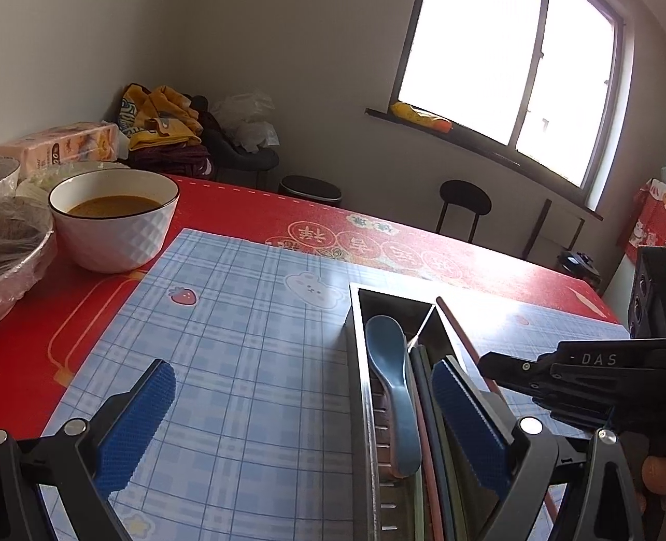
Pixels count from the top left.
[request] Which sits further from the lens, the blue checked mat seen at (226, 339) or the tissue pack seen at (60, 147)? Tell me briefly.
[reply] My answer is the tissue pack.
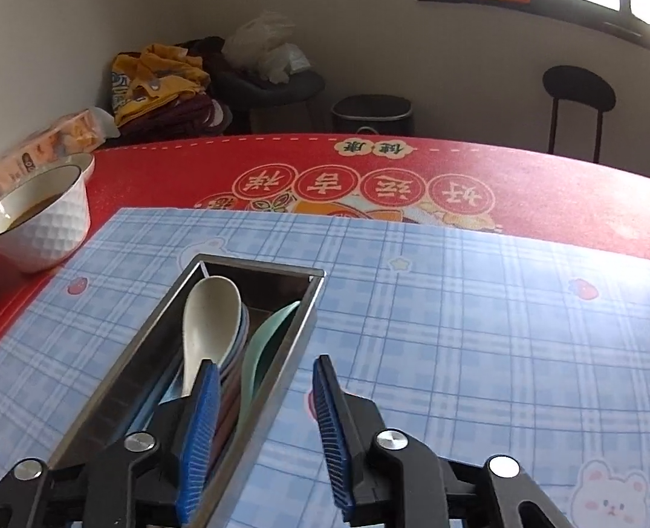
[request] Which sits further from the lens, the spot at pixel (353, 425) or the blue plaid mat seen at (481, 341)? Tell me briefly.
[reply] My answer is the blue plaid mat seen at (481, 341).
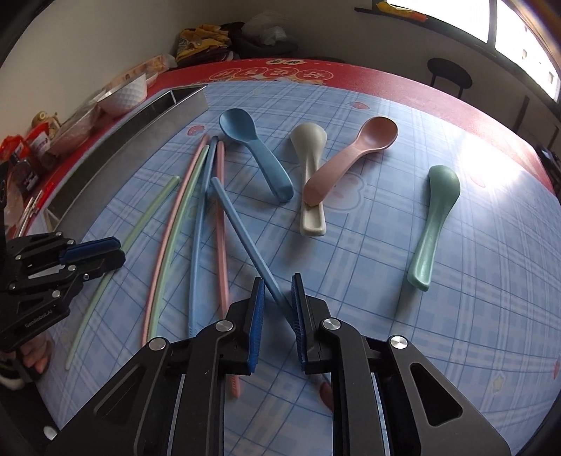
[request] Which sits further from the lens, the spot at pixel (424, 310) or the spot at pixel (175, 255)? Tell me briefly.
[reply] My answer is the spot at pixel (175, 255).
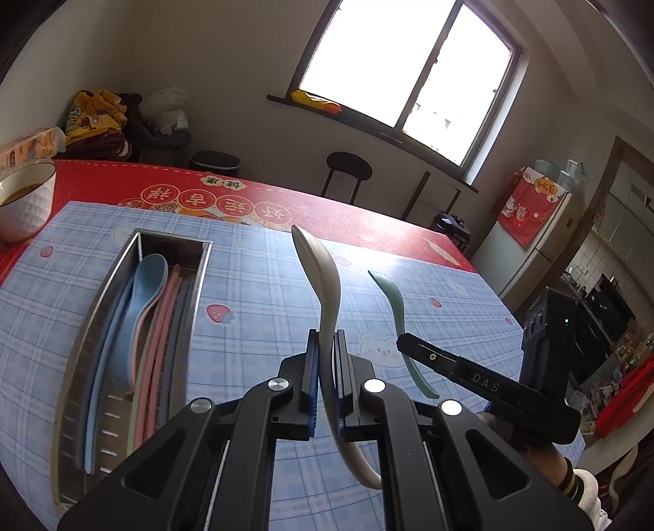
[request] Which sits further from the lens, the light-blue spoon seen at (141, 294) or the cream spoon seen at (323, 282)? Tell me briefly.
[reply] My answer is the light-blue spoon.
